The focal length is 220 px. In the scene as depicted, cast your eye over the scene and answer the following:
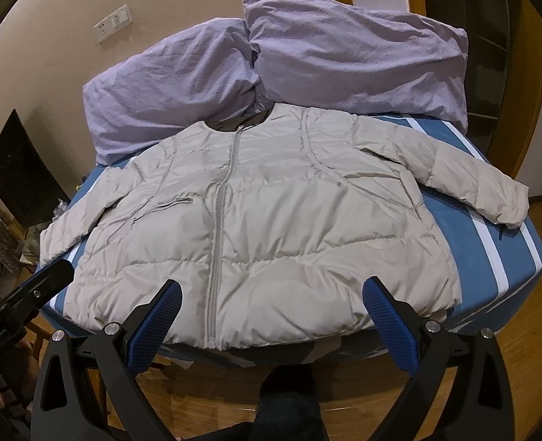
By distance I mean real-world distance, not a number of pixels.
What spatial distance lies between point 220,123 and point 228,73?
0.142 meters

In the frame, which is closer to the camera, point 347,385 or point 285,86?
point 285,86

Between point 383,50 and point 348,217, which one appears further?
point 383,50

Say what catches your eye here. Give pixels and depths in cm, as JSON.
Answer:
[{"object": "wooden floor", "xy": [217, 391], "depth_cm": 75.4}]

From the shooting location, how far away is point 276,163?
0.336 meters

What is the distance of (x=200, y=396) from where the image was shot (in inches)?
29.24

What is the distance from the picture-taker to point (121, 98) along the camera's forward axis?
1.570 ft

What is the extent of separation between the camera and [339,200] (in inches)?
10.30

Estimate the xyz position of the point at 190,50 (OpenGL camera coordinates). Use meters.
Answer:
(-0.213, 0.443, -0.431)

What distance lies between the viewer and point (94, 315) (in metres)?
0.196

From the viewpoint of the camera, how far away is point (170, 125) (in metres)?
0.545

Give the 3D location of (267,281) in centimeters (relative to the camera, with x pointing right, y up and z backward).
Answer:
(-0.4, -6.2, -22.4)

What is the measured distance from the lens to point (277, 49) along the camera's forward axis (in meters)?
0.415

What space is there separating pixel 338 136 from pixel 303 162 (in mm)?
119

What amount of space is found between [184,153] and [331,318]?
0.448m

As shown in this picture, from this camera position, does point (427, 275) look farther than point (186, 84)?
No

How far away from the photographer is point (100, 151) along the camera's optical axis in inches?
22.56

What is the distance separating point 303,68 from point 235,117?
0.215 m
